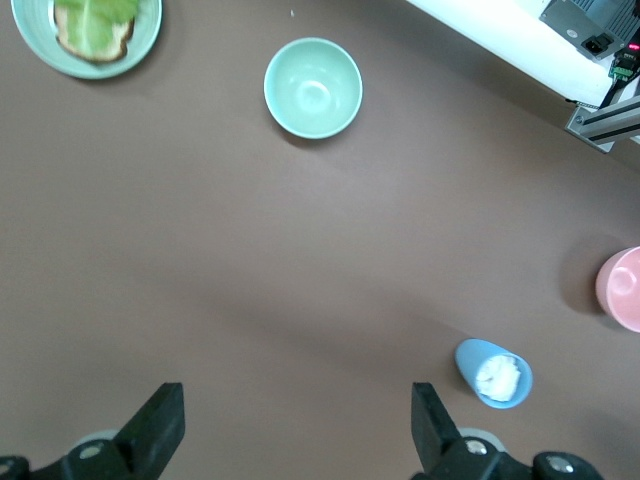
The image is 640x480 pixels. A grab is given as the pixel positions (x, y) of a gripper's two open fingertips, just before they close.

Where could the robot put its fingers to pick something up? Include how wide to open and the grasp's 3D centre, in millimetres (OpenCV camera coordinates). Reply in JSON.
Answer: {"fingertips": [[468, 390], [506, 344]], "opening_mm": 90, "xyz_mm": [246, 185, 578]}

